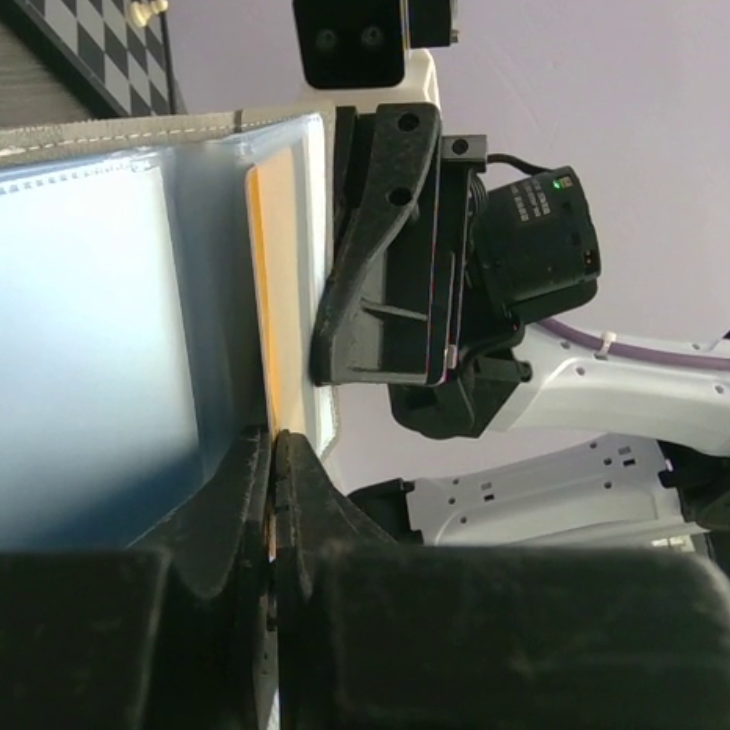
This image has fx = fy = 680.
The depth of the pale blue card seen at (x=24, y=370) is 99 mm.
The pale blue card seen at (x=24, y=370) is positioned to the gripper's left.
